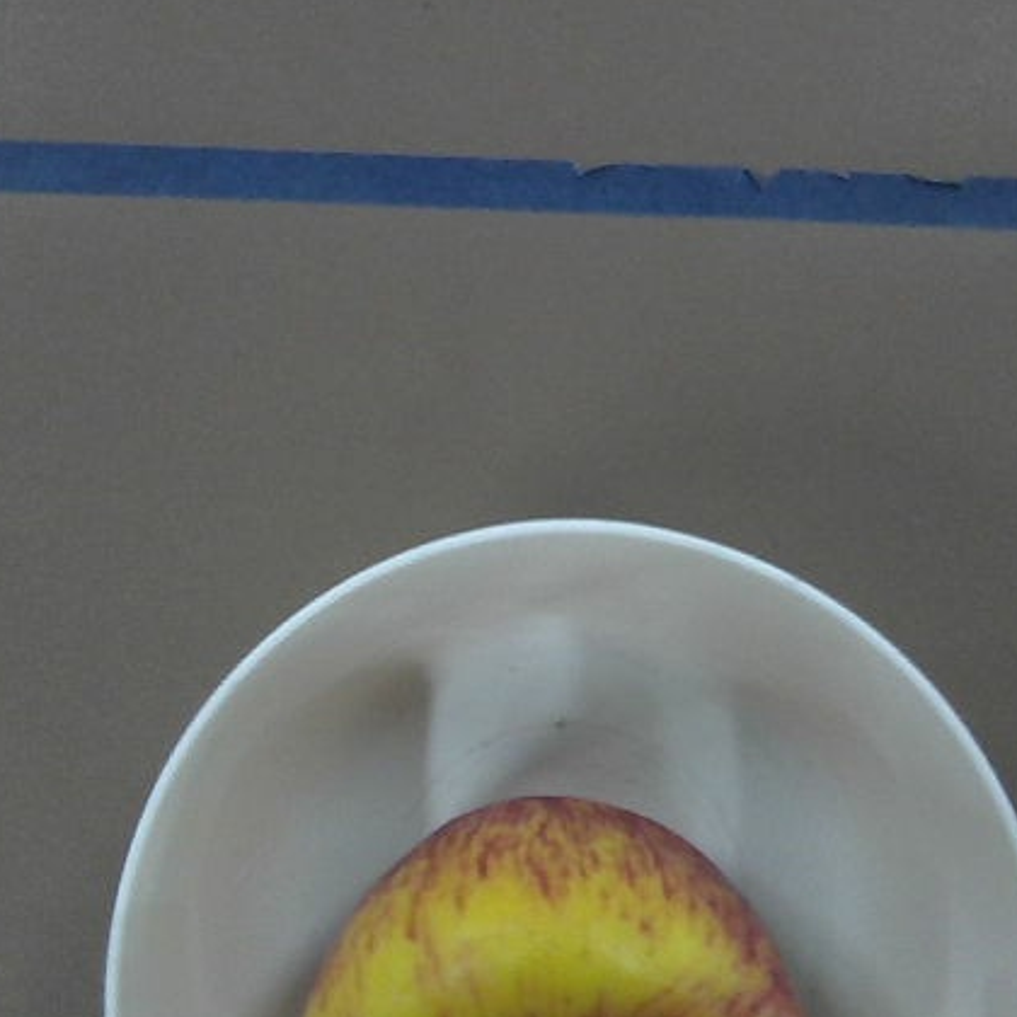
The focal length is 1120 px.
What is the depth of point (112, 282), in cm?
20.3
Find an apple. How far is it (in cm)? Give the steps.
Pixel: (553, 935)
Edge pixels: (342, 933), (766, 933)
Size in pixels = 766 - 342 = 424 px
Actual size ~ 5.6 cm
Depth = focal length * actual size / size in pixels = 1120 * 5.6 / 424 = 14.8 cm
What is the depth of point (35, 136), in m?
0.207
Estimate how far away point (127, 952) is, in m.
0.149
